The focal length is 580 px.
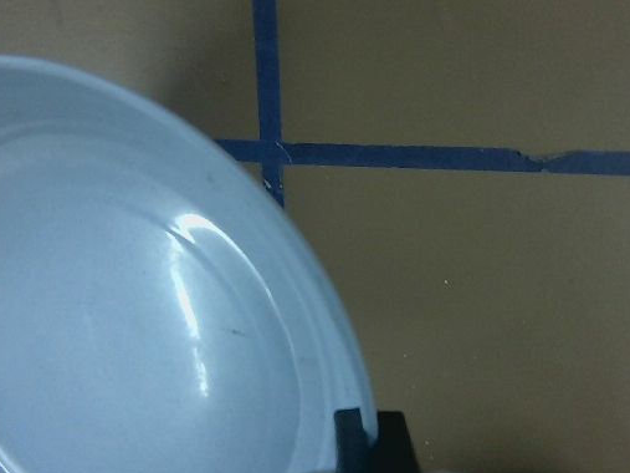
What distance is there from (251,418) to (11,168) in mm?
105

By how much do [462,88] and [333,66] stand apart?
2.09 inches

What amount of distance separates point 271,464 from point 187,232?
0.264 feet

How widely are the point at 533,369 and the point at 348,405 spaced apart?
0.14m

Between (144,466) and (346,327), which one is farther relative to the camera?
(144,466)

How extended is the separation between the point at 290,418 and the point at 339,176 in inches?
4.42

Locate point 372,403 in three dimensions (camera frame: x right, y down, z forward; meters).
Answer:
(0.015, 0.045, 0.154)

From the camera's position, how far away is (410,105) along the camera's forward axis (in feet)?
0.78

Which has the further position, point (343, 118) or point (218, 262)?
point (343, 118)

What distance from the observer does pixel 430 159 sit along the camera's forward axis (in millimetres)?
244

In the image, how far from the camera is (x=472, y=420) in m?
0.28

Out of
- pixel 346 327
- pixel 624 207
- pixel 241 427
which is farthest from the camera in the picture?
pixel 624 207

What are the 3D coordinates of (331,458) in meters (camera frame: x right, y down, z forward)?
(0.005, 0.068, 0.176)

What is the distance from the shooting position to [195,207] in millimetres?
166

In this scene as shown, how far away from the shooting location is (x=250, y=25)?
0.24m

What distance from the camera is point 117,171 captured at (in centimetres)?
16.5

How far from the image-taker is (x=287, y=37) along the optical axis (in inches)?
9.36

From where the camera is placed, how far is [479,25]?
0.22m

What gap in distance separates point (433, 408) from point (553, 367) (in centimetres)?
6.1

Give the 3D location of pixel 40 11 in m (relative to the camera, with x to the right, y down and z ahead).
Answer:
(-0.120, -0.098, 0.255)

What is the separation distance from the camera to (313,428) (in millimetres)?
178

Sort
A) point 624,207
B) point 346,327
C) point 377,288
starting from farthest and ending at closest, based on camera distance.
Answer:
point 377,288, point 624,207, point 346,327

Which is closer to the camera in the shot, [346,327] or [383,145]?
[346,327]
